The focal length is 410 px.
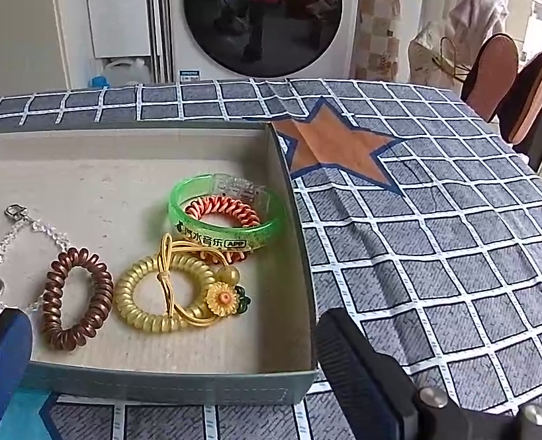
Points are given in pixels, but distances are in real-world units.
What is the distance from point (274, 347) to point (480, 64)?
2.784ft

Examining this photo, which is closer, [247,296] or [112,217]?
[247,296]

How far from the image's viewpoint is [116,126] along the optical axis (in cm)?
30.2

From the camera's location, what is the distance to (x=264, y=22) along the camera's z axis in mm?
1161

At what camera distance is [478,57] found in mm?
783

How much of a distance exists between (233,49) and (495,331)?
118.0 cm

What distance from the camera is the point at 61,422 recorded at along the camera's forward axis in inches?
6.22

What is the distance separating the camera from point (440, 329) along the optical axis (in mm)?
225

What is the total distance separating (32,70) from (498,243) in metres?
1.083

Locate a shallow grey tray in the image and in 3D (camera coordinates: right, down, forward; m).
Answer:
[182, 384], at (-0.034, 0.070, 0.159)

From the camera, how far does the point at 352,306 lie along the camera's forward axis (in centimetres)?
23.6

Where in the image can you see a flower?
(222,300)

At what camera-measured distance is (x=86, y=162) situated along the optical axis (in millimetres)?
309

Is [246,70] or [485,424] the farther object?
[246,70]

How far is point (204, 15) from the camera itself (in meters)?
1.122

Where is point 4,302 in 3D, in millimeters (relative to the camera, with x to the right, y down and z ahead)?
(-152, 50, 197)

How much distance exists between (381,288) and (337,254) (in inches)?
1.47

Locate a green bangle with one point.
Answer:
(224,211)

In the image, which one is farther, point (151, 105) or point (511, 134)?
point (511, 134)

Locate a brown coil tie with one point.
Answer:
(77, 295)

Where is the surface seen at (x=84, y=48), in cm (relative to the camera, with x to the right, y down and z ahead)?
(-55.2, -53.4, 107.7)
